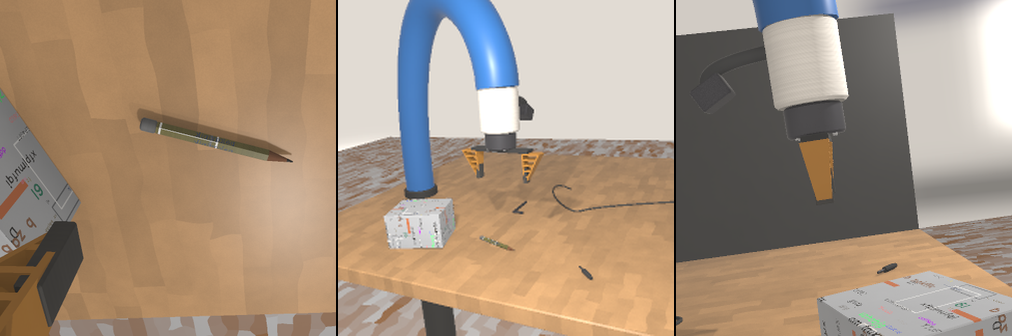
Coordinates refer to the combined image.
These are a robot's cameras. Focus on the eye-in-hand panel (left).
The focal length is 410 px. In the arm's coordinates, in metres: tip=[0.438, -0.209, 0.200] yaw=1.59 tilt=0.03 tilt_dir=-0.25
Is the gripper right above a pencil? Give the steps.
Pencil: pixel (209, 140)
Spot straight below the gripper: (232, 99)
Error right in the image ≈ -0.013 m
Error up in the image ≈ -0.024 m
Image right, in the arm's axes = (cos(yaw), sin(yaw)) = (cos(1.59), sin(1.59)) = (-0.019, 1.000)
Image up, in the arm's axes = (-sin(yaw), cos(yaw)) = (-1.000, -0.019)
Move = error right · image right + error up · image up = -0.013 · (-0.019, 1.000) + (-0.024) · (-1.000, -0.019) = (0.024, -0.013) m
Target = tip + move = (0.438, -0.209) + (0.024, -0.013) = (0.462, -0.222) m
Distance to move = √(0.024² + (-0.013)²) = 0.027 m
Lined up (within 0.02 m)? 0.027 ≥ 0.02, so no
